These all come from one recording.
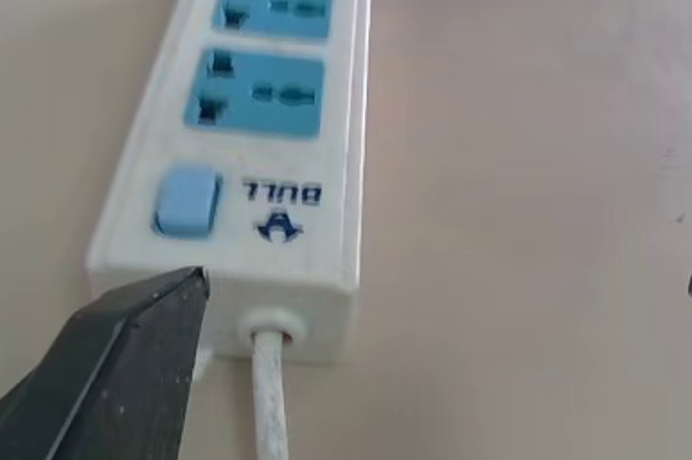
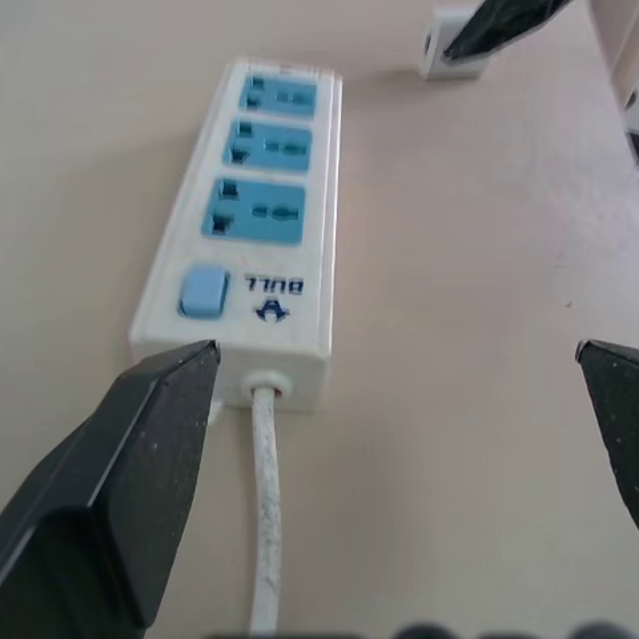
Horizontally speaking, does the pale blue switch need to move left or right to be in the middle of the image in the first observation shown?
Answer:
right
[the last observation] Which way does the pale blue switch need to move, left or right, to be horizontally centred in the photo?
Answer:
right
